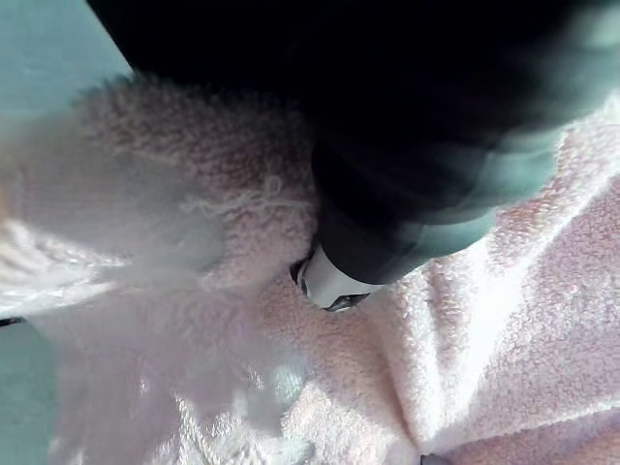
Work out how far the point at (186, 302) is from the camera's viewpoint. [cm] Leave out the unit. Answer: 12
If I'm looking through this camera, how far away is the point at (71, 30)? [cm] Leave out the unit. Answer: 11
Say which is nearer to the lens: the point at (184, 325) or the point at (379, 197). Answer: point at (379, 197)
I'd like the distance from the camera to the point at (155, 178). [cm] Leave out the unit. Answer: 10
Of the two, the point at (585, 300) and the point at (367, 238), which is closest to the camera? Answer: point at (367, 238)
